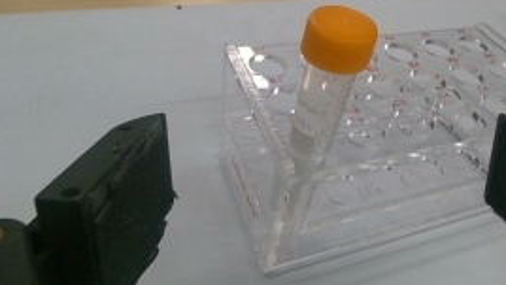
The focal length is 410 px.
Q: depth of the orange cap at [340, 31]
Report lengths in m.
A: 0.113 meters
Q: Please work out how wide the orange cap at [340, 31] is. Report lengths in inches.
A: 0.8 inches
